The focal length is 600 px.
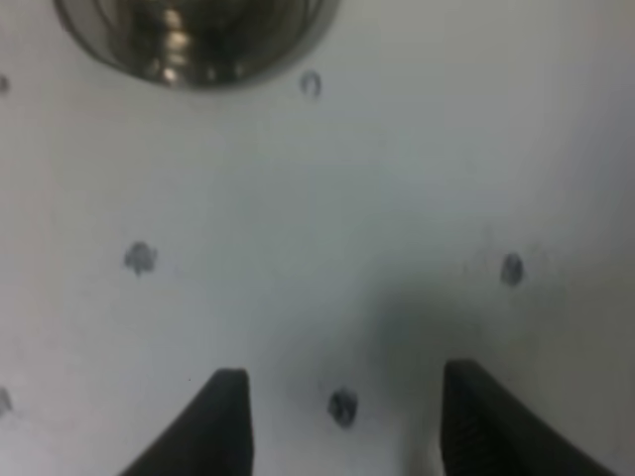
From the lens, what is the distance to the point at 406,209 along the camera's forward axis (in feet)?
0.734

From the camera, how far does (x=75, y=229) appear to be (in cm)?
21.5

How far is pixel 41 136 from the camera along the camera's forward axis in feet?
0.717

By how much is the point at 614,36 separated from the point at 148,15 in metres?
0.177

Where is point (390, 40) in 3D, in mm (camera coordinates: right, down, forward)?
(27, -76, 232)

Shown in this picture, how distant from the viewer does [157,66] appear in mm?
217

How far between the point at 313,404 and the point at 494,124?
0.124 meters

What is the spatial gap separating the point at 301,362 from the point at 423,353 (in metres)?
0.044

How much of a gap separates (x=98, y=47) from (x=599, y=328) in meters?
0.207

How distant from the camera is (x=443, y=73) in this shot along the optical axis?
232 millimetres

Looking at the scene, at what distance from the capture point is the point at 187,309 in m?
0.213

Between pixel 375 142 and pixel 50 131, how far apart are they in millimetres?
118

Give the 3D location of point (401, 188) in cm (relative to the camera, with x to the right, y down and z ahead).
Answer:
(3.0, -1.9, 22.5)

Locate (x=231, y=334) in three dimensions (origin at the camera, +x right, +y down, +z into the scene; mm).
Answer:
(-31, 34, 213)

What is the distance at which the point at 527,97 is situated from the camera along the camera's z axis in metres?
0.233

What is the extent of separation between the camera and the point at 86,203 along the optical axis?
21.6 centimetres

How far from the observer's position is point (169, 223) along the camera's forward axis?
0.712 ft

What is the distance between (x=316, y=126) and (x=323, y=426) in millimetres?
108
